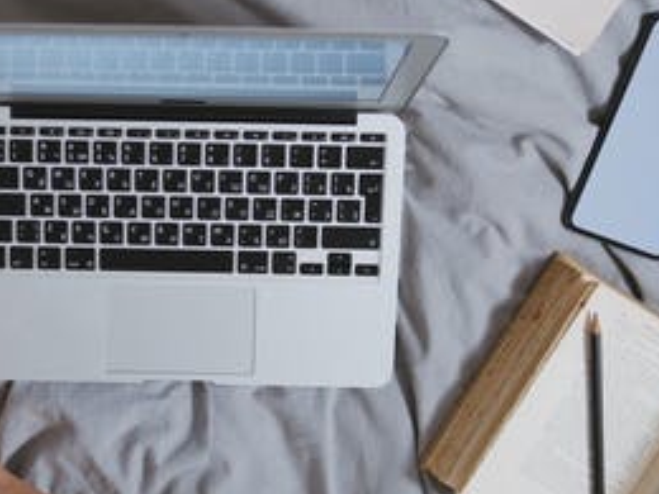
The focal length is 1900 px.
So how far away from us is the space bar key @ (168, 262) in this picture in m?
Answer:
1.28m
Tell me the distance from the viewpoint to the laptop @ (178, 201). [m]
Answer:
1.27m
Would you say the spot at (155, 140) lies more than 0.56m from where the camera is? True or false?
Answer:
true
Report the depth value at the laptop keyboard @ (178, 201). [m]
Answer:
1.27m
